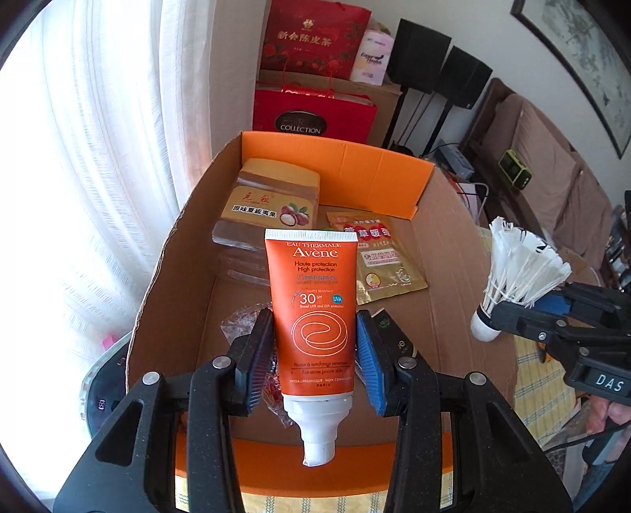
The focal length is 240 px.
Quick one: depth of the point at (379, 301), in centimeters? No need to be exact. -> 24 cm
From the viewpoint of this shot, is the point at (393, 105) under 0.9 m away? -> yes
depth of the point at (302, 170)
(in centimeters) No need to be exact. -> 25 cm
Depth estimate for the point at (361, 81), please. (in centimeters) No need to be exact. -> 52 cm
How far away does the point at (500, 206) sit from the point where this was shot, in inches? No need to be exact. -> 25 in
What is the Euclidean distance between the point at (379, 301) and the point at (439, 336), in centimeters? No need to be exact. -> 8 cm
